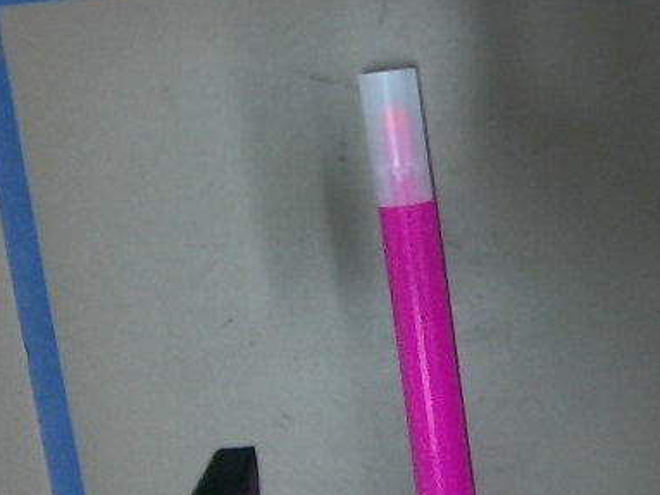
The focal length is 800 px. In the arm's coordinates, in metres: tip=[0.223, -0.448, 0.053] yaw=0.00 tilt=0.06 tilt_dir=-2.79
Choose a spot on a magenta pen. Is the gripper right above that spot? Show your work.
Magenta pen: pixel (426, 363)
Going straight down, the gripper lands at: (493, 367)
Error right in the image ≈ -0.017 m
Error up in the image ≈ 0.004 m
Image right, in the arm's axes = (cos(yaw), sin(yaw)) = (cos(0.00), sin(0.00)) = (1.000, 0.000)
Image up, in the arm's axes = (-sin(yaw), cos(yaw)) = (0.000, 1.000)
Move = error right · image right + error up · image up = -0.017 · (1.000, 0.000) + 0.004 · (0.000, 1.000) = (-0.017, 0.004) m
Goal = tip + move = (0.223, -0.448) + (-0.017, 0.004) = (0.206, -0.444) m
Length of the move = √((-0.017)² + 0.004²) = 0.017 m
Lined up (within 0.02 m)? 0.017 < 0.02, so yes
